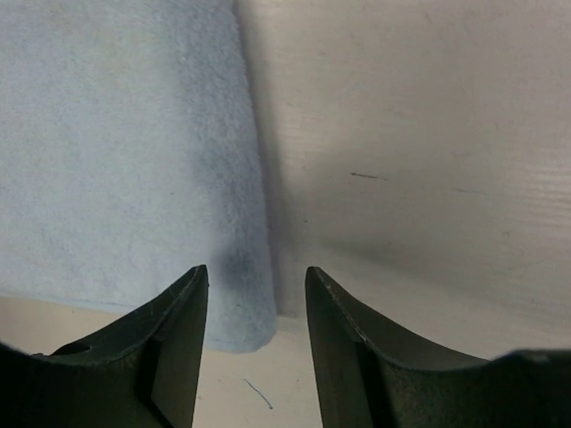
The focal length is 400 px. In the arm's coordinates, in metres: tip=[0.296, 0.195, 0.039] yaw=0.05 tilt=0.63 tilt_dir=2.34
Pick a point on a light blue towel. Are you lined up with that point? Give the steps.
Light blue towel: pixel (96, 164)
Spot straight below the gripper: (288, 242)
Offset right in the image ≈ -0.100 m
Offset up in the image ≈ 0.026 m
Image right, in the arm's axes = (cos(yaw), sin(yaw)) = (cos(0.05), sin(0.05)) = (0.999, 0.050)
Image up, in the arm's axes = (-sin(yaw), cos(yaw)) = (-0.050, 0.999)
Move = offset right * image right + offset up * image up = -0.100 * (0.999, 0.050) + 0.026 * (-0.050, 0.999) = (-0.101, 0.021) m
Target = tip + move = (0.296, 0.195) + (-0.101, 0.021) = (0.195, 0.216) m
Distance to move = sqrt((-0.101)^2 + 0.021^2) = 0.103 m
Lined up (within 0.02 m)? 0.103 >= 0.02, so no
